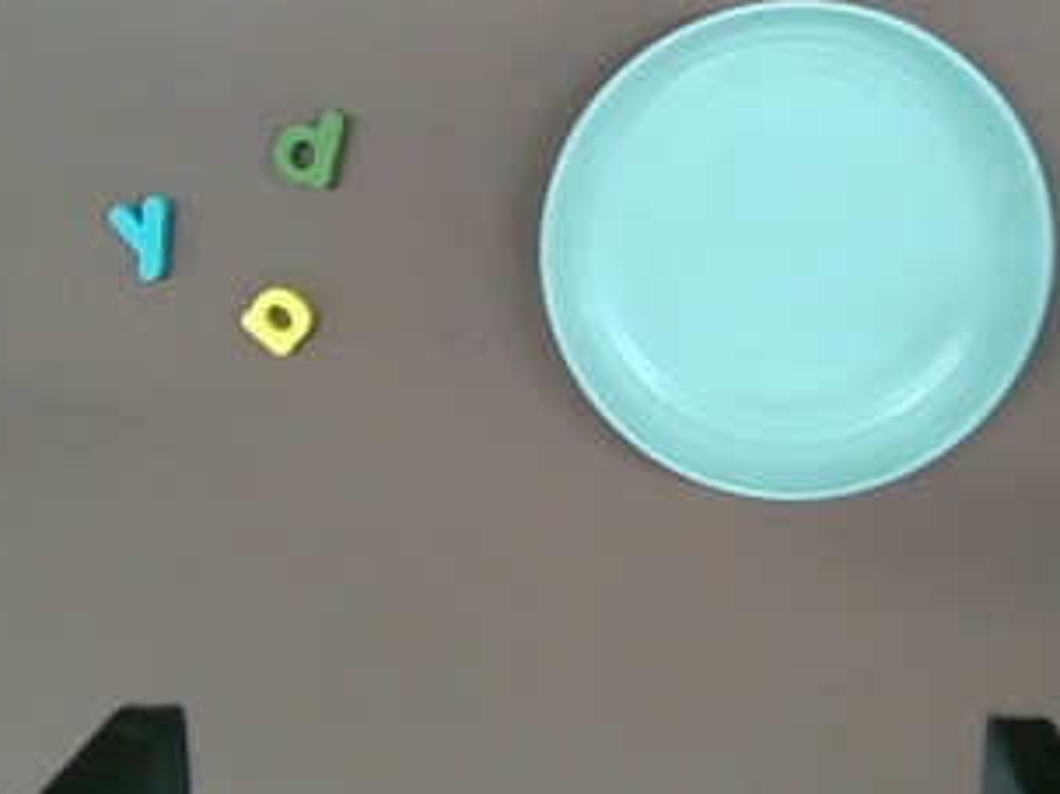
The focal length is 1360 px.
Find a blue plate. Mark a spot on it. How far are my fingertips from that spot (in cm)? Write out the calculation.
Where the fingertips would meet: at (598, 746), depth ≈ 16.4 cm
Blue plate: at (799, 204), depth ≈ 54.6 cm
Forward = object depth − fingertip depth = 54.6 − 16.4 = 38.2 cm
Right of the fingertips ≈ 5.6 cm
Down from the fingertips ≈ -7.9 cm
Total distance = √(forward² + right² + down²) = √(38.2² + 5.6² + (-7.9)²) = 39.4 cm
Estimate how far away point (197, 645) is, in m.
0.594
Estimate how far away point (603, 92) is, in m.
0.515
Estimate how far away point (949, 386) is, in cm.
55.3
